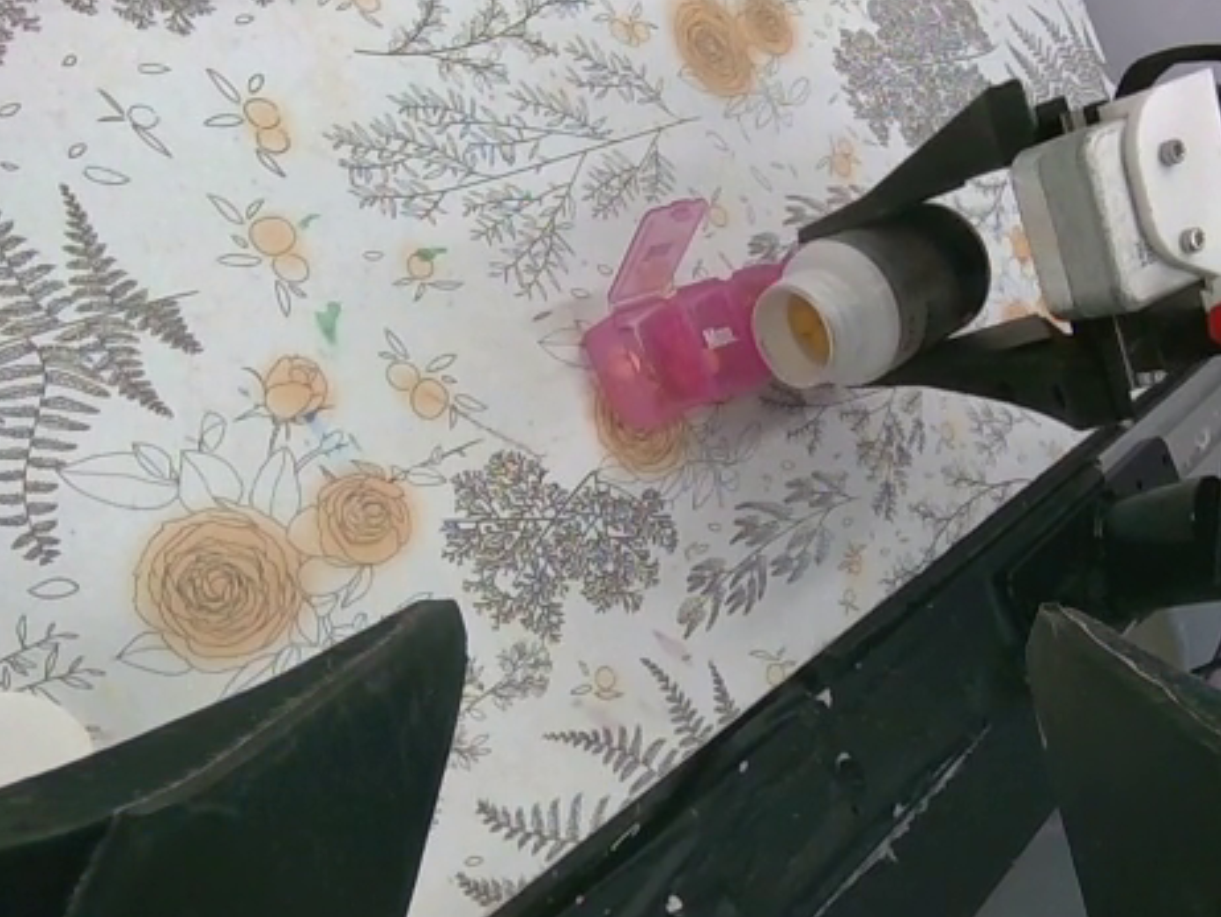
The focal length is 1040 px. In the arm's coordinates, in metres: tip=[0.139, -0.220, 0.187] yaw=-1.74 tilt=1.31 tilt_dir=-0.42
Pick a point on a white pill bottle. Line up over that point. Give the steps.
White pill bottle: pixel (862, 307)
Going straight down, the gripper lands at: (302, 729)
Offset right in the image: about 0.123 m
Offset up in the image: about 0.135 m
Image right, in the arm's axes = (cos(yaw), sin(yaw)) = (cos(-1.74), sin(-1.74)) = (-0.168, -0.986)
Image up, in the arm's axes = (-sin(yaw), cos(yaw)) = (0.986, -0.168)
Move = offset right * image right + offset up * image up = 0.123 * (-0.168, -0.986) + 0.135 * (0.986, -0.168) = (0.112, -0.144) m
Target = tip + move = (0.139, -0.220) + (0.112, -0.144) = (0.251, -0.364) m
Length of the move = sqrt(0.112^2 + (-0.144)^2) = 0.182 m
Lined up to begin with (within 0.02 m)? 0.182 >= 0.02, so no
